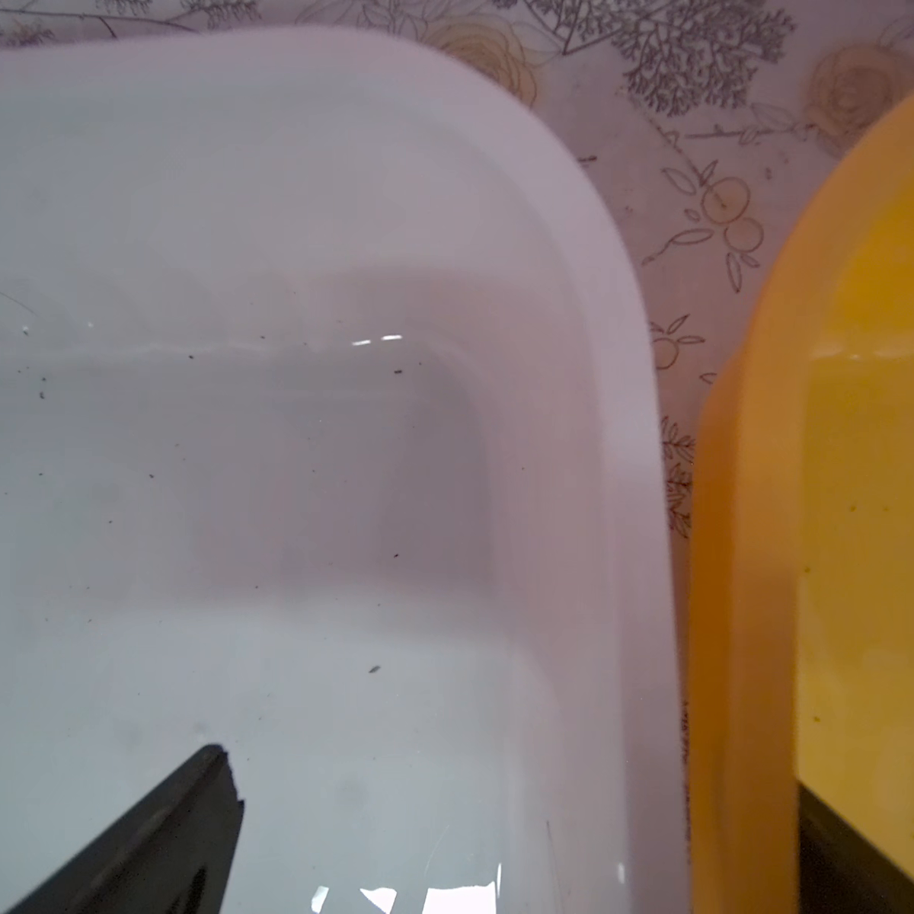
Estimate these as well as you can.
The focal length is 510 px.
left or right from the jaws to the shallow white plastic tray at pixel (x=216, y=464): left
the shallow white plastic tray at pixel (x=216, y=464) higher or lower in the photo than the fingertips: higher
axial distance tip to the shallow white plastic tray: 0.06 meters
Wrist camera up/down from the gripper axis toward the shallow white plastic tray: up
